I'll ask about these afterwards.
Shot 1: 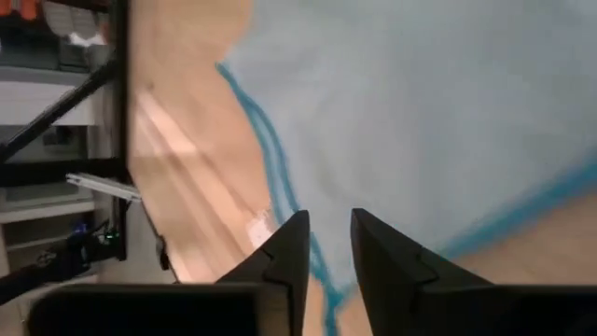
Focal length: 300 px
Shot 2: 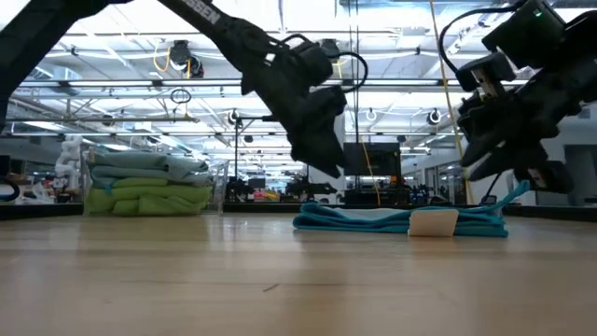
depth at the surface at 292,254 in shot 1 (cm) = 7.1
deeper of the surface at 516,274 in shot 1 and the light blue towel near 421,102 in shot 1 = light blue towel near 421,102 in shot 1
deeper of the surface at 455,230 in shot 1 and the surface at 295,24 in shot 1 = surface at 295,24 in shot 1
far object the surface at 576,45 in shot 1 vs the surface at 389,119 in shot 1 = surface at 389,119 in shot 1
